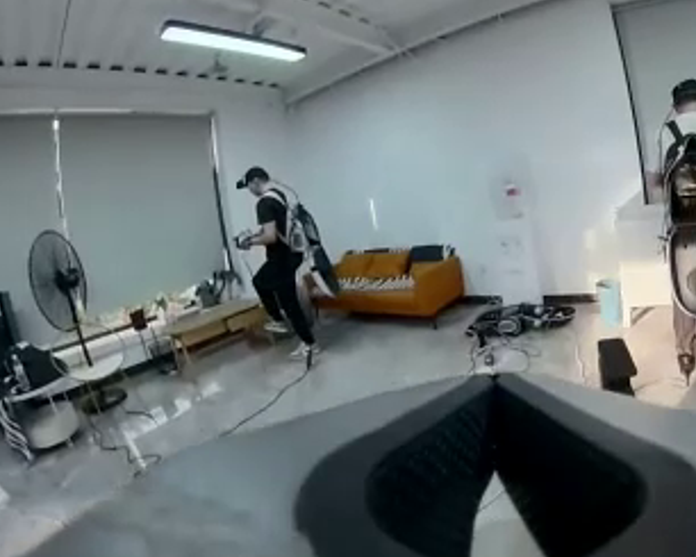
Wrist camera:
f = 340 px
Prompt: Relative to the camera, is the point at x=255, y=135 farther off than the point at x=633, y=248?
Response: yes

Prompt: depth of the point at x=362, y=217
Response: approximately 4.00 metres

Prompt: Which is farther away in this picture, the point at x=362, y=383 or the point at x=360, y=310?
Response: the point at x=360, y=310

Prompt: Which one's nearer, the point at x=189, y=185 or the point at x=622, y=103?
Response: the point at x=622, y=103

